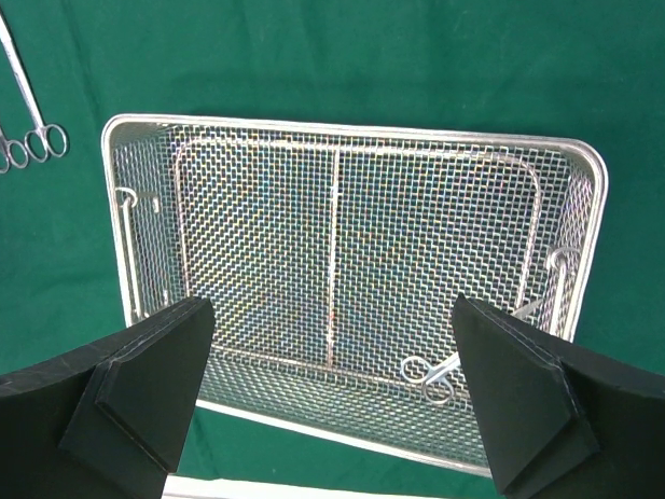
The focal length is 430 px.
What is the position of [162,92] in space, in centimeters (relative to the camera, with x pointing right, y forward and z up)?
(-14.9, 36.7, 13.7)

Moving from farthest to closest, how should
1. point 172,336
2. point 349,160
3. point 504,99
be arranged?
point 349,160
point 504,99
point 172,336

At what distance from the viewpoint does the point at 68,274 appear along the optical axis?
466mm

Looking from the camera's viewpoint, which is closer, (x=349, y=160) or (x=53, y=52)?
(x=349, y=160)

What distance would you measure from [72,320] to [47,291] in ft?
0.143

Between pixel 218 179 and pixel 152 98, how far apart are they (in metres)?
0.092

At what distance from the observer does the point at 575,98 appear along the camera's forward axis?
0.927ft

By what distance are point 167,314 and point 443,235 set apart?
25.6cm

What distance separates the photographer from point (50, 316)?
0.497 meters

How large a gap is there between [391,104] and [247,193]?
0.144 metres

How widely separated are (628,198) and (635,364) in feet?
0.439

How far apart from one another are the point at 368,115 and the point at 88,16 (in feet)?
0.864

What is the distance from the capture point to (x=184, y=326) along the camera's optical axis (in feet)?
0.408

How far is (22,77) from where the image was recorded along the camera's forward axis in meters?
0.403

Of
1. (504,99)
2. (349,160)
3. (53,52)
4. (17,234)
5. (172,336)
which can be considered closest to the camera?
(172,336)

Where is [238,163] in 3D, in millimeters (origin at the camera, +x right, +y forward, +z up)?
(-81, 365, 74)

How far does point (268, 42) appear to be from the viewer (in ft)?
1.076

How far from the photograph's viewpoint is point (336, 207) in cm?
35.3

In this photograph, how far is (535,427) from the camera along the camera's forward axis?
9.2 centimetres

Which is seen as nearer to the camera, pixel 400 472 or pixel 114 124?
pixel 114 124

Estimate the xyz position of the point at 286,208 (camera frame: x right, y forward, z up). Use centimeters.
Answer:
(-4.0, 36.7, 3.5)

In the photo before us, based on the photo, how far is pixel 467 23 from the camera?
287 mm

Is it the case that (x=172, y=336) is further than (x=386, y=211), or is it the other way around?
(x=386, y=211)
